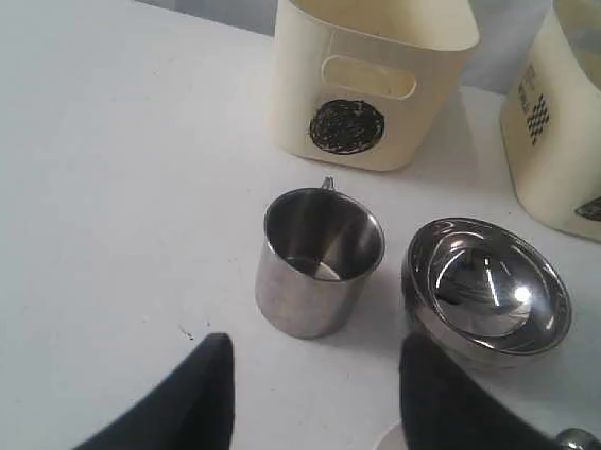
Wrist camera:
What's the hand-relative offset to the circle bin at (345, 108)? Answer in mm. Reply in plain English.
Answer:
Should be 28 millimeters to the right, 11 millimeters up and 369 millimeters forward.
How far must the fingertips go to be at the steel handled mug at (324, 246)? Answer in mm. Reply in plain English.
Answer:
Around 289 millimeters to the steel handled mug at (324, 246).
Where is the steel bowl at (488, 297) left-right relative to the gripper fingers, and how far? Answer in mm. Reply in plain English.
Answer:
For the steel bowl: 135 millimeters to the right.
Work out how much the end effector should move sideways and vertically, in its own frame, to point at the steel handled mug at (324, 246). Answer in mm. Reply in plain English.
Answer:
The in-plane displacement from the gripper axis to the steel handled mug at (324, 246) amounts to 8 millimeters to the right and 83 millimeters down.
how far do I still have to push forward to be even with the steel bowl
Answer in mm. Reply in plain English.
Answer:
Roughly 259 millimeters.
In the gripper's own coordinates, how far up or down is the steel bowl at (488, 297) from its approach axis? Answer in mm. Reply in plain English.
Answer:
The up/down offset of the steel bowl at (488, 297) from the tool axis, in the gripper's own frame, is 117 millimeters down.
